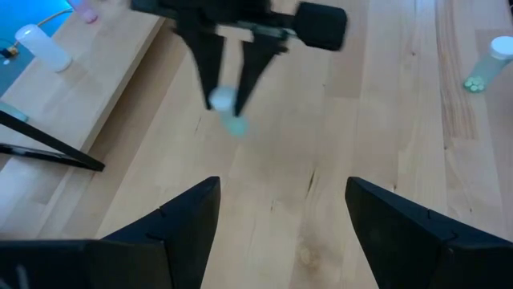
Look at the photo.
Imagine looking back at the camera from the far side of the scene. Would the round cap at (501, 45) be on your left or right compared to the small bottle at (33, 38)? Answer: left
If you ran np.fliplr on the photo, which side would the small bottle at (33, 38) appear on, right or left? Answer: right
